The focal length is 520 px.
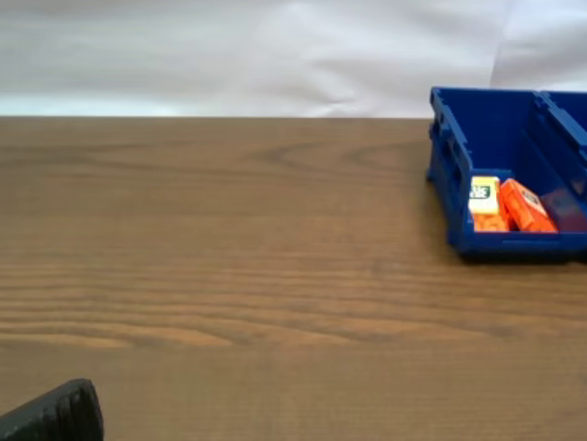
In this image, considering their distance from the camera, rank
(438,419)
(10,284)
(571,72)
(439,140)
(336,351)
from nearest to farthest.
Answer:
(438,419) → (336,351) → (10,284) → (439,140) → (571,72)

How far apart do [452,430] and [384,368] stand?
0.053m

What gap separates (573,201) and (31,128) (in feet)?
1.828

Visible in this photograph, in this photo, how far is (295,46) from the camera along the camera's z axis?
0.571m

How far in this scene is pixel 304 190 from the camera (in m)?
0.476

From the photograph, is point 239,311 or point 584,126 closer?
point 239,311

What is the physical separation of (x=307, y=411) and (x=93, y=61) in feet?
1.579

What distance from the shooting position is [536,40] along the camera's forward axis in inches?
21.50

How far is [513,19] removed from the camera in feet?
1.757

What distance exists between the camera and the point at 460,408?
0.905 ft

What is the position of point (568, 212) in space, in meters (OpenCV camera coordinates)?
(0.208, -0.006, 0.372)

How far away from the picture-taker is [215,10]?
0.557 m

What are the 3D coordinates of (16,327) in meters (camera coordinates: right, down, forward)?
(-0.174, 0.068, 0.341)

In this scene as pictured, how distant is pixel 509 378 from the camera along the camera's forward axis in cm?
29.1

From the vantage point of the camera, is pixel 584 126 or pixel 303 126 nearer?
pixel 584 126

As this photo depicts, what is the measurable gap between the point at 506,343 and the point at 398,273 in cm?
9.1

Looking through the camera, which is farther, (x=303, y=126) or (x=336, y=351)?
(x=303, y=126)

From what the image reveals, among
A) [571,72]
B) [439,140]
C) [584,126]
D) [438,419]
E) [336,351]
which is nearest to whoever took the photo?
[438,419]

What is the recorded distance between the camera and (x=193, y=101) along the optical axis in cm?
61.2

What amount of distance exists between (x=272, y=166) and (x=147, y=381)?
10.44 inches

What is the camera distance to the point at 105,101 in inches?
24.36

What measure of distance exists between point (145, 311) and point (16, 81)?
40.5 centimetres

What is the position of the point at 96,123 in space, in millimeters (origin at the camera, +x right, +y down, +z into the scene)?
(-223, -111, 610)
